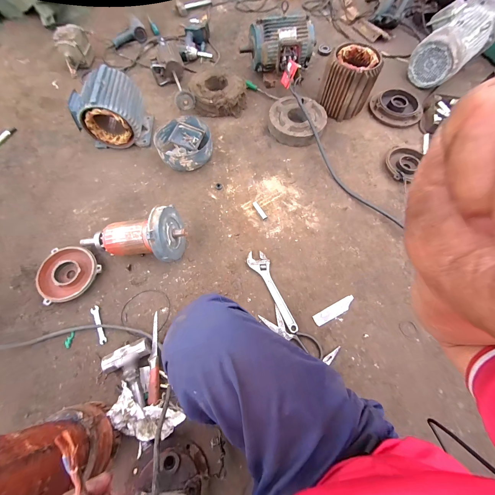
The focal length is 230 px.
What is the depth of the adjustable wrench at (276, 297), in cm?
77.7
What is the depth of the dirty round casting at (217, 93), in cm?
107.7
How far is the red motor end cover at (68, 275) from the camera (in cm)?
77.0
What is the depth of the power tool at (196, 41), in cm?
121.6
